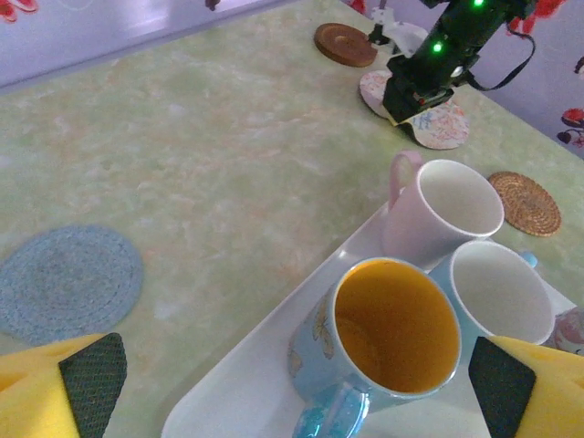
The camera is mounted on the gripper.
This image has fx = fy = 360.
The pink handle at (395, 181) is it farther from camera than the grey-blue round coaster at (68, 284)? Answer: Yes.
